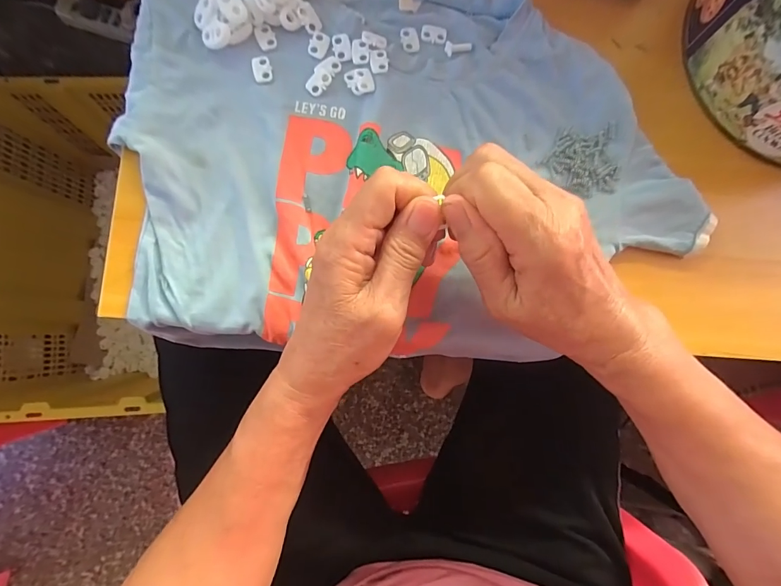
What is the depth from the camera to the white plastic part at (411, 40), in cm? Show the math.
Edge pixels: (409, 27), (409, 53)
Real size across the view: about 1.9 cm
Size in the image = 53 - 27 = 26 px
Focal length: about 390 px
Depth = focal length * real size / size in the image = 390 * 1.9 / 26 = 28.5 cm
